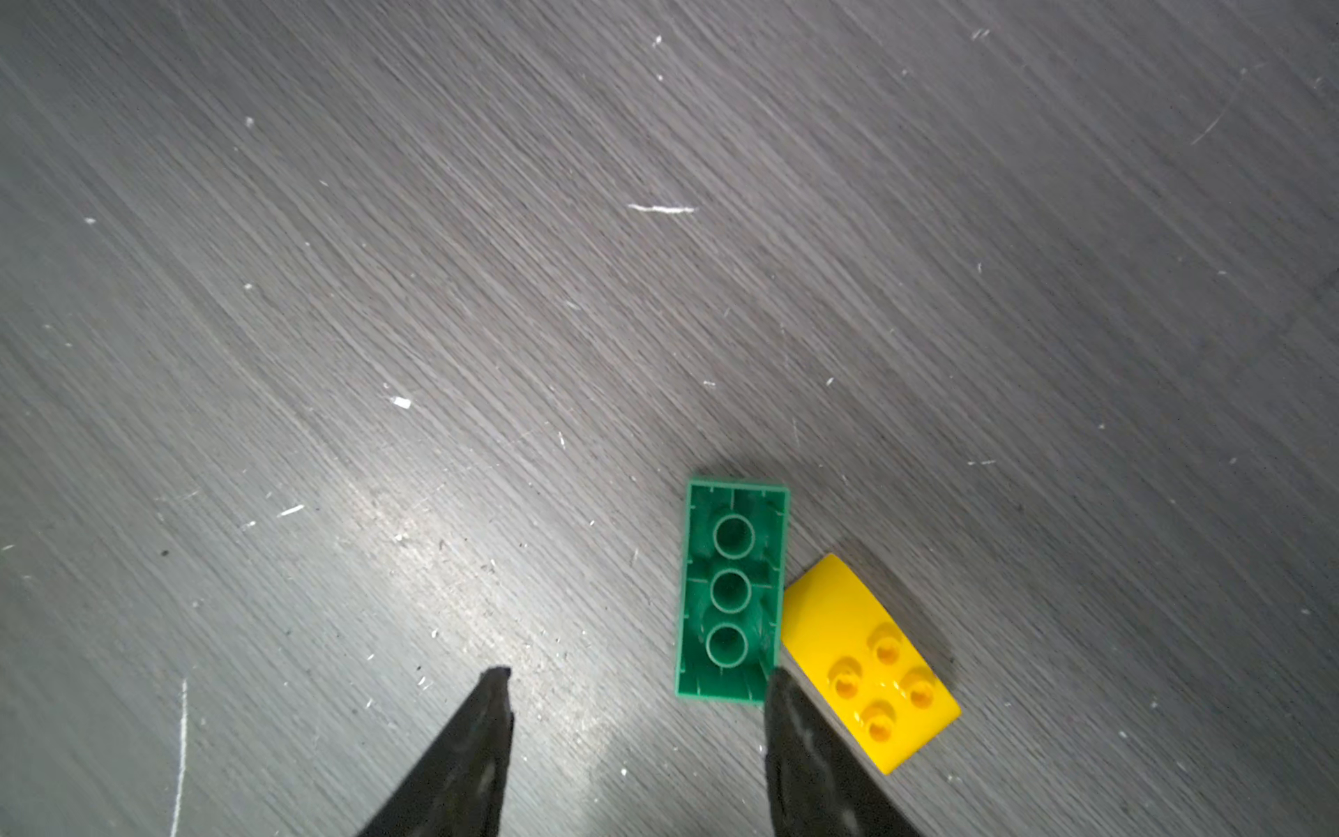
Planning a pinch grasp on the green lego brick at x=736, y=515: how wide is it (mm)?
31 mm
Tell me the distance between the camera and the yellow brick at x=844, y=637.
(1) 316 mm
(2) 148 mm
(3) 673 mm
(2) 148 mm
